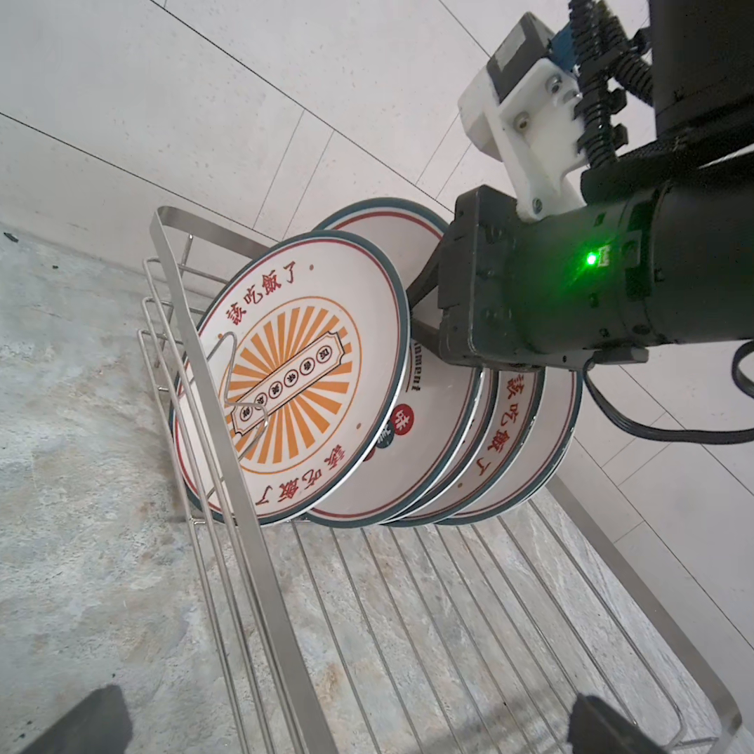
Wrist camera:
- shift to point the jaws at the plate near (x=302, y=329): left 26 mm and up 13 mm
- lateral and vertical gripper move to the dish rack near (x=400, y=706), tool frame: right 37 mm and down 187 mm
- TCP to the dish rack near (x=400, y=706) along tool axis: 136 mm
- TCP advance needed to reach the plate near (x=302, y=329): 239 mm
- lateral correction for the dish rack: right 37 mm
